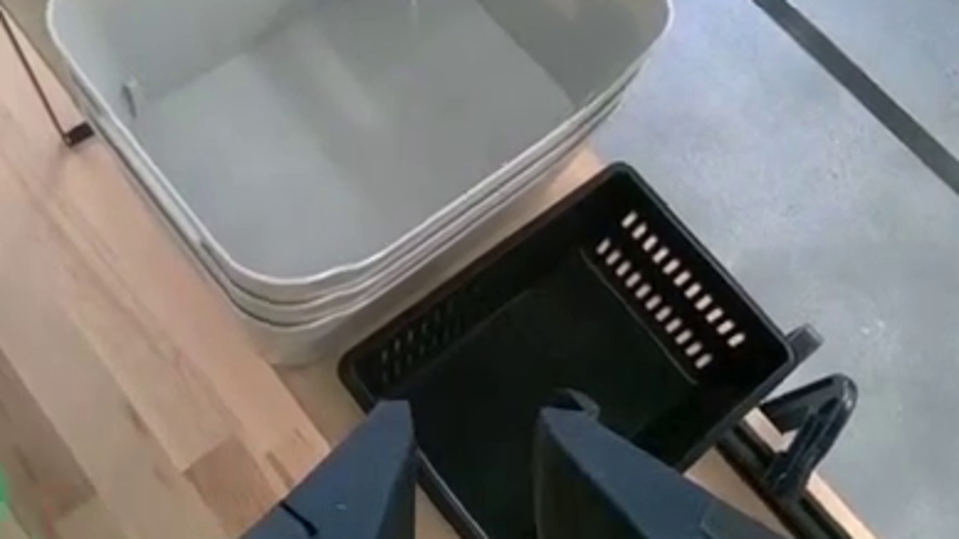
(1) Lateral offset direction of the black basket @ [574, 344] relative to the TCP: left or right? Answer in a sentence.
Solution: Pretty sure it's right.
(2) How far must the jaws travel forward to reach the level of the black basket @ [574, 344] (centimetres)? Tell me briefly.
Solution: Looks like 24.1 cm.
